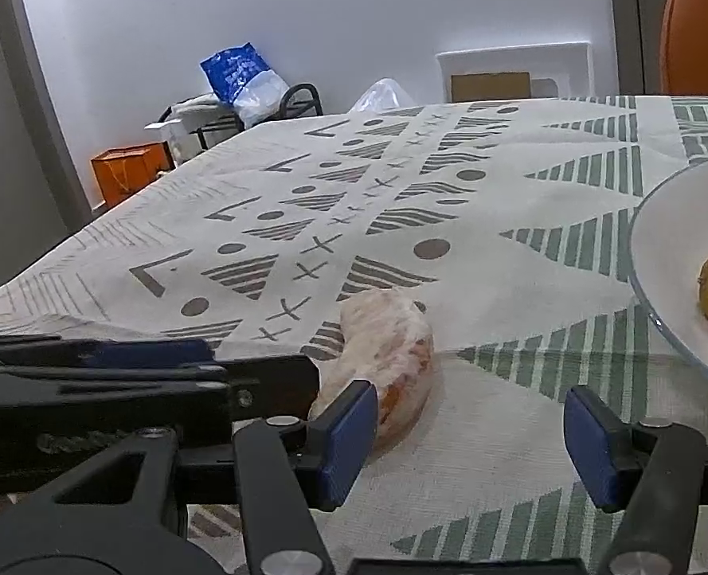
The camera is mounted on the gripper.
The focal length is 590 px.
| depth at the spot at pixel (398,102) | 65.5 inches |
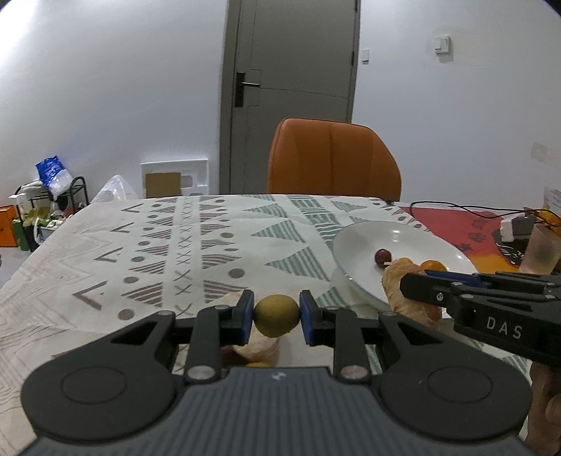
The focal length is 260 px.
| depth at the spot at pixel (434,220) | 20.6 inches |
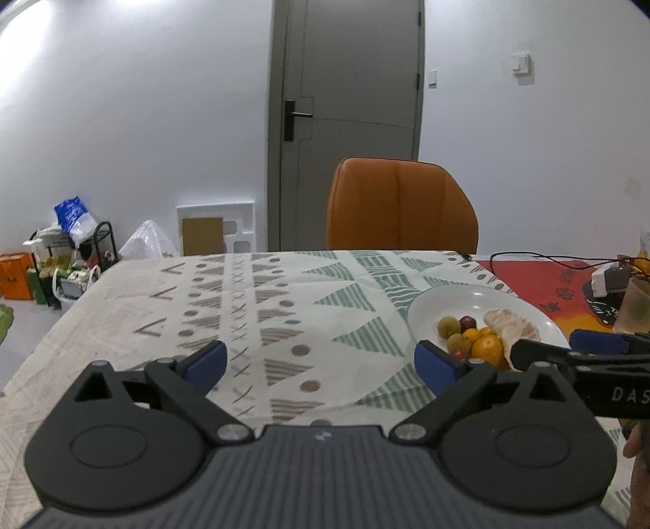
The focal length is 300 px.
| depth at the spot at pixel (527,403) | 2.4 inches |
